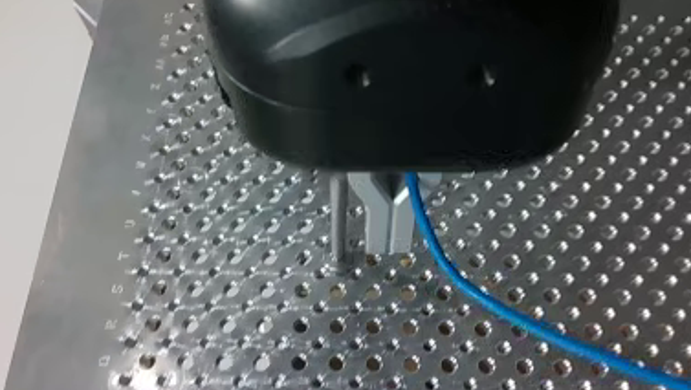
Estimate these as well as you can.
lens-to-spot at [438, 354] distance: 30 centimeters
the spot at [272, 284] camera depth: 31 centimeters
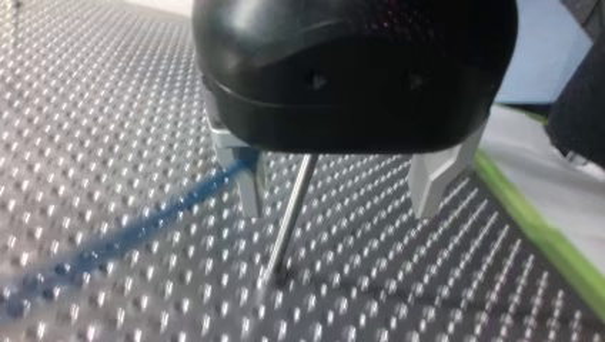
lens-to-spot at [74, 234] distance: 24 centimeters
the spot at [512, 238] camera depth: 39 centimeters
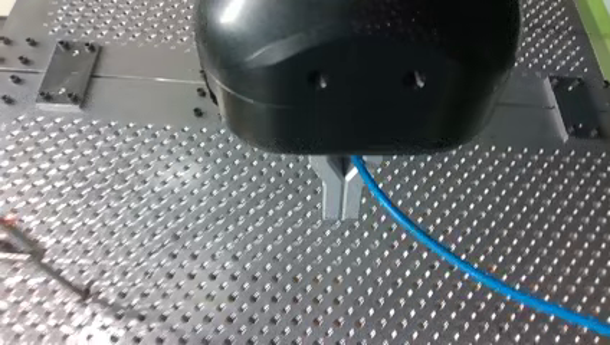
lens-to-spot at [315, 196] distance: 47 centimeters
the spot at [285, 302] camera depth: 42 centimeters
